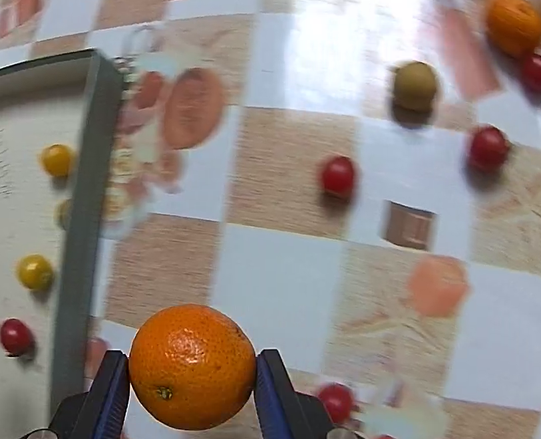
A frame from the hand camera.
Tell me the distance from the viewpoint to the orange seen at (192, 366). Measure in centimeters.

10.0 cm

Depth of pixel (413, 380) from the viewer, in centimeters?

18.0 cm

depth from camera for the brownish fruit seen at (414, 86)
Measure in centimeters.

18.5 cm

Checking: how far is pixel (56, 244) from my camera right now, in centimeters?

22.9 cm

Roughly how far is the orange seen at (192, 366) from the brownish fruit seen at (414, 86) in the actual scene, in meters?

0.162 m

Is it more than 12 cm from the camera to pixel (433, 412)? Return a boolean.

true

